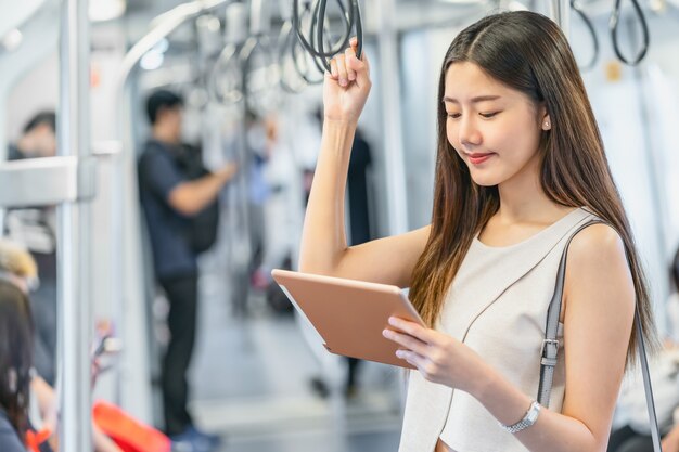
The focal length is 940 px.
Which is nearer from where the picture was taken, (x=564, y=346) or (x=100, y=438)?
(x=564, y=346)

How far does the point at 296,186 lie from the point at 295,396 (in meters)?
1.34

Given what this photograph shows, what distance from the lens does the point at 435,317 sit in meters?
1.48

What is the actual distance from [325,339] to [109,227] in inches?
124

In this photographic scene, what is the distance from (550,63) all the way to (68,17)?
75 cm

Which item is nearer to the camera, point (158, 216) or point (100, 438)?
point (100, 438)

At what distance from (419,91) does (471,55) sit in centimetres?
277

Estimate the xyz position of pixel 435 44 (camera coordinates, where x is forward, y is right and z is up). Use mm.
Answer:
(3951, 405, 764)

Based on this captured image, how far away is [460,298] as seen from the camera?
1450mm

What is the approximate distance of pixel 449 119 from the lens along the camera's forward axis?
1.40 metres

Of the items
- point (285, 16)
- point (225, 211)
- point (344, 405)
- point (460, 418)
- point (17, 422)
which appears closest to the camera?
point (460, 418)

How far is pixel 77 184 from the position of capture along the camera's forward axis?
148cm

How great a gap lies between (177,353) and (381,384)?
1.56 m

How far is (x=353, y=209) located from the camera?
5.16 m

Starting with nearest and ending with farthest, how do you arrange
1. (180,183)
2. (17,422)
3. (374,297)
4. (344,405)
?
(374,297)
(17,422)
(180,183)
(344,405)

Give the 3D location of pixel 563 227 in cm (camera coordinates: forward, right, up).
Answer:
(136, 33, 0)

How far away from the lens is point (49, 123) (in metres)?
4.18

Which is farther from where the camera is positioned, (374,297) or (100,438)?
(100,438)

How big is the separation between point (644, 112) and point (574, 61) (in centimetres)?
325

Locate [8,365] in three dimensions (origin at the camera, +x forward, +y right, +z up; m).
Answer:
(1.93, -0.68, -0.29)

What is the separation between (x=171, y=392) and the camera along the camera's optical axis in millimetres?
4539

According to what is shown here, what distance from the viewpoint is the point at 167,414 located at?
461 centimetres

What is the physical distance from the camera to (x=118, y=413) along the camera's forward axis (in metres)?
2.49
